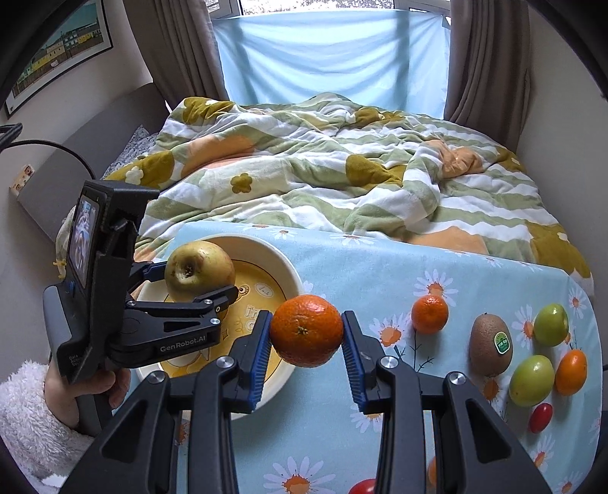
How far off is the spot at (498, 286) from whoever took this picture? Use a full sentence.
Seen from the camera, the spot at (498, 286) lies at a depth of 213 millimeters.
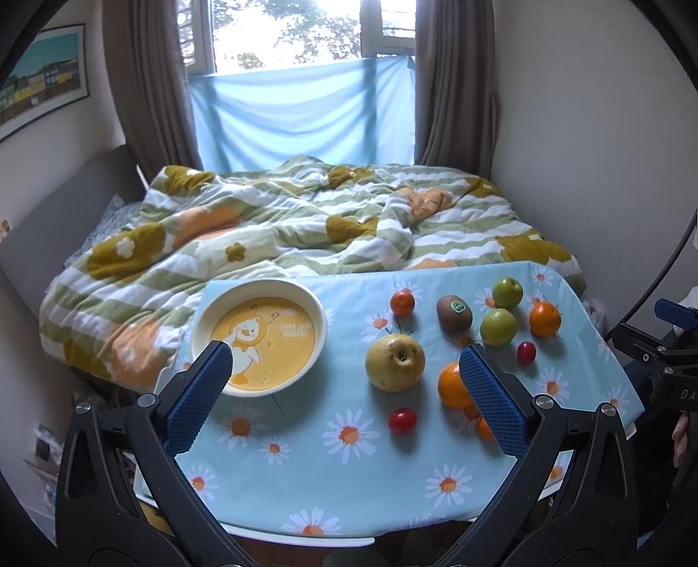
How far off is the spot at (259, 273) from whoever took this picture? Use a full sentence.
Seen from the camera, the spot at (259, 273) lies at a depth of 740 millimeters.
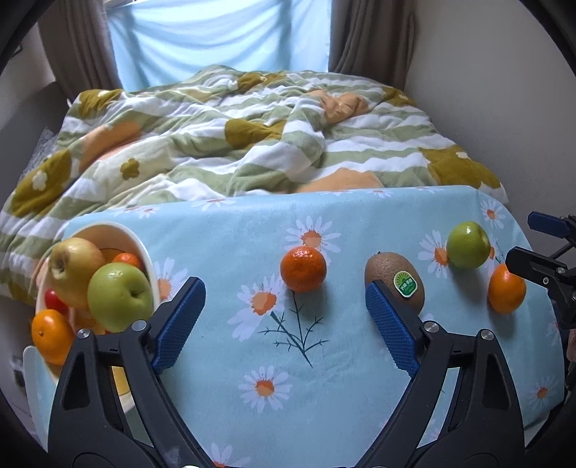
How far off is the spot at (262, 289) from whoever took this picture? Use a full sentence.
Seen from the camera, the spot at (262, 289) lies at a depth of 184 millimeters.
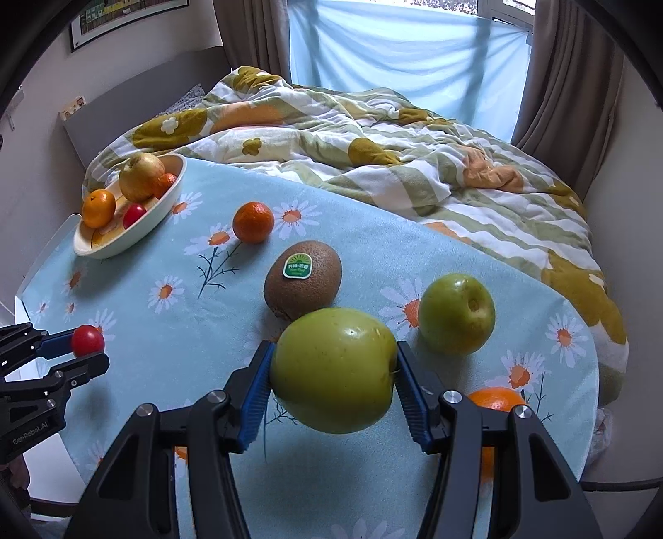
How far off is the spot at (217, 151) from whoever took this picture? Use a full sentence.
Seen from the camera, the spot at (217, 151) lies at a depth of 672 millimeters.
